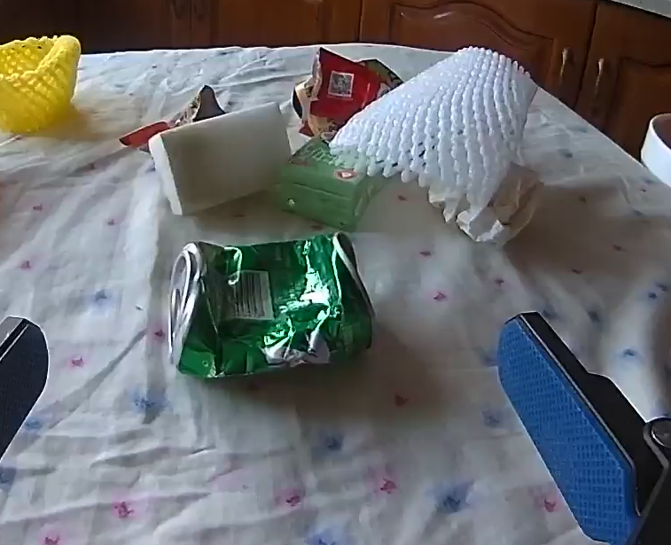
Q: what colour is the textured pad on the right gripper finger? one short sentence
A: The pad is blue.
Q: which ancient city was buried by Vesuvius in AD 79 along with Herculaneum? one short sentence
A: Pompeii was buried by the eruption.
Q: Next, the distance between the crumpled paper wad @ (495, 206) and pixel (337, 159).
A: 9.8 cm
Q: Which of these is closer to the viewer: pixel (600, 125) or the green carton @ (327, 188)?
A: the green carton @ (327, 188)
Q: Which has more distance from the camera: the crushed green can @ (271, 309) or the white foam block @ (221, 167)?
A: the white foam block
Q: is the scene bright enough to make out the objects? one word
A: Yes
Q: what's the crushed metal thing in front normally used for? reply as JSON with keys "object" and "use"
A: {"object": "drink can", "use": "holding a beverage"}
